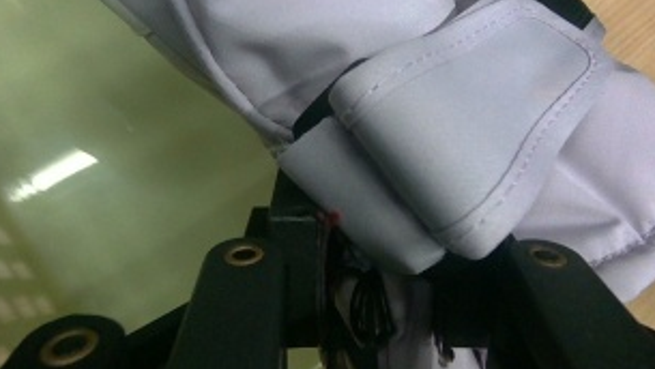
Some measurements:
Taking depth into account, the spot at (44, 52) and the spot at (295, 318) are 18.7 centimetres apart.
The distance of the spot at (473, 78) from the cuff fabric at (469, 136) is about 1.4 centimetres.
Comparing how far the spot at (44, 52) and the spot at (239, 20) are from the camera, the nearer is the spot at (239, 20).
